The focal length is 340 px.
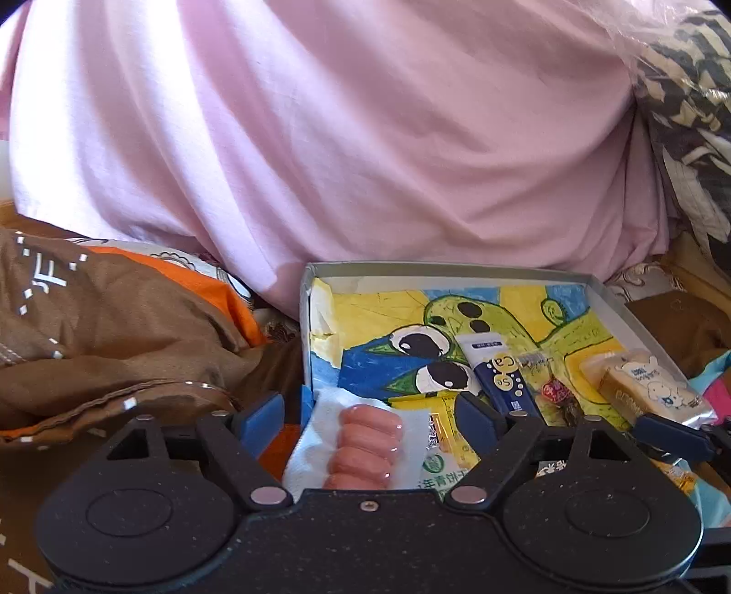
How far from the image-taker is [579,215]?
35.5cm

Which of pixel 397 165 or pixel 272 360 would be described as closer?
pixel 272 360

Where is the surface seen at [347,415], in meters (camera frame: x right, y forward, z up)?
(-0.012, 0.182, -0.056)

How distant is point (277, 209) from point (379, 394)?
0.554 ft

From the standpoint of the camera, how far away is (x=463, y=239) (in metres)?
0.32

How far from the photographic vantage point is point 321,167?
0.840ft

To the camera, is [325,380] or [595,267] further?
[595,267]

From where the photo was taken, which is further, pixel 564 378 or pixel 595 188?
pixel 595 188

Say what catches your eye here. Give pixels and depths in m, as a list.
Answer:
- brown patterned fabric (114, 320): 0.144 m

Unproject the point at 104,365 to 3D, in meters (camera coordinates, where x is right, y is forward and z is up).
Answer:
(-0.105, 0.105, -0.020)

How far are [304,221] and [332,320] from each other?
0.09m

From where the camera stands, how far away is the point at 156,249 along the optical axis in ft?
0.70

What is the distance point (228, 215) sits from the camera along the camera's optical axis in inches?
9.46

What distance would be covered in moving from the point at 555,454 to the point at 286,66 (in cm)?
30.1

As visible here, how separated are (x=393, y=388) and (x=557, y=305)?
0.23m

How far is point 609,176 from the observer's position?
1.209ft

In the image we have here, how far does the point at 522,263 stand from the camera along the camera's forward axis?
13.83 inches

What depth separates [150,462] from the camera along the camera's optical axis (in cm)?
6.2
